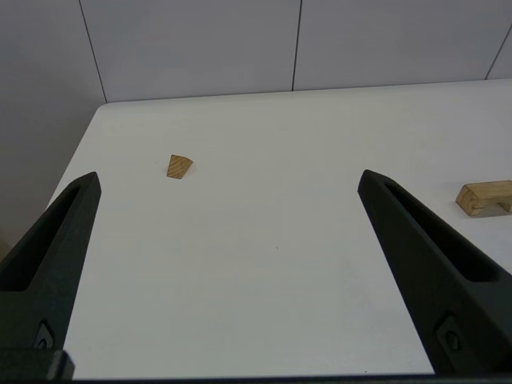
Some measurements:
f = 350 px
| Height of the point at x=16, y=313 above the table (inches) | 10.3 |
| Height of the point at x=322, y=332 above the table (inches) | 0.0 |
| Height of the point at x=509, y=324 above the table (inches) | 10.1 |
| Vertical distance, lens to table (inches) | 12.6 |
